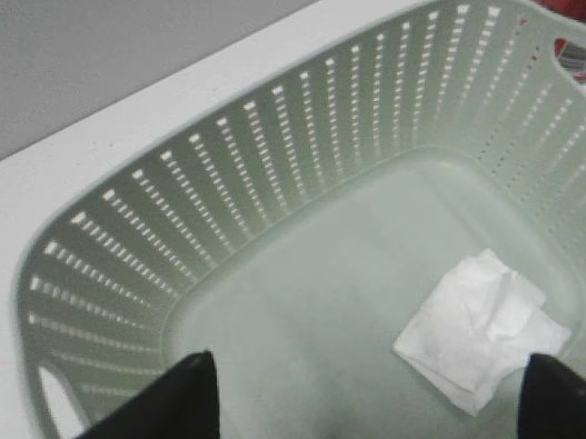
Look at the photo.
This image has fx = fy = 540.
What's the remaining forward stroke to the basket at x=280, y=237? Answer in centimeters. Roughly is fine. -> 24 cm
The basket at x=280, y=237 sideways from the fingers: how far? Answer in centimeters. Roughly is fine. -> left: 6 cm
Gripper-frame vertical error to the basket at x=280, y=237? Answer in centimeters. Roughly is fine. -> down: 5 cm
